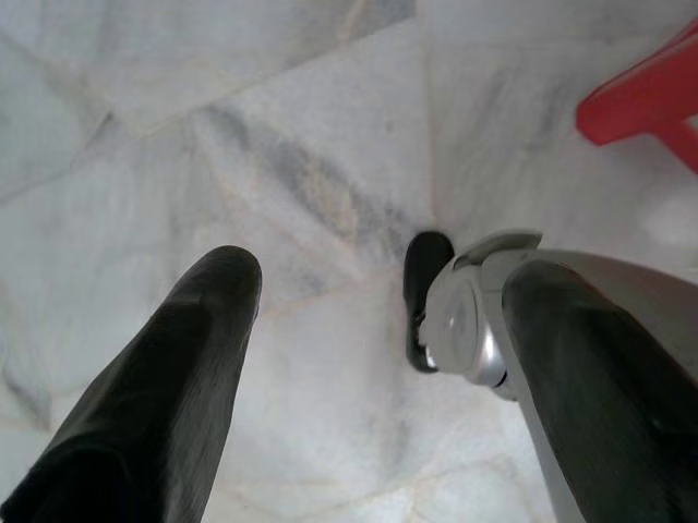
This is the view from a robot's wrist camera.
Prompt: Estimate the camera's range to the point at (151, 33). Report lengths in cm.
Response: about 65.1 cm

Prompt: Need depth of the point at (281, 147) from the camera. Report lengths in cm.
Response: about 64.0 cm

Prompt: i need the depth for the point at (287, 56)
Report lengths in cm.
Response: about 63.2 cm

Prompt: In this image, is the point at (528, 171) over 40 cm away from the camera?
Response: yes

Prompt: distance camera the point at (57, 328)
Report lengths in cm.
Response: about 69.9 cm

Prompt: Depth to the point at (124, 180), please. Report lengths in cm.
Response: about 66.9 cm

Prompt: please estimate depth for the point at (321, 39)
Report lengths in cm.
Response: about 62.6 cm

